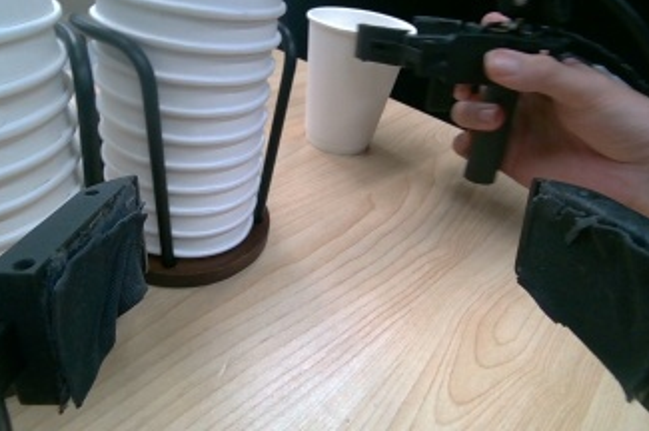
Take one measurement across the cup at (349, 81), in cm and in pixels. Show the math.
Physical size ~ 6.9 cm
Opposite edges: (308, 76), (391, 87)
Size in the image = sqrt((391 - 308)**2 + (87 - 76)**2) = 84 px
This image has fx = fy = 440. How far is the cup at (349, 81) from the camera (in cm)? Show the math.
Distance = focal length * physical size / size in the image = 440 * 6.9 / 84 = 36.1 cm
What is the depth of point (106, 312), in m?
0.081
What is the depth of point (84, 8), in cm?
150.4
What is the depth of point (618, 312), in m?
0.073
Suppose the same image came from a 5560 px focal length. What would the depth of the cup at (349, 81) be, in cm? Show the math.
Distance = focal length * physical size / size in the image = 5560 * 6.9 / 84 = 456.7 cm
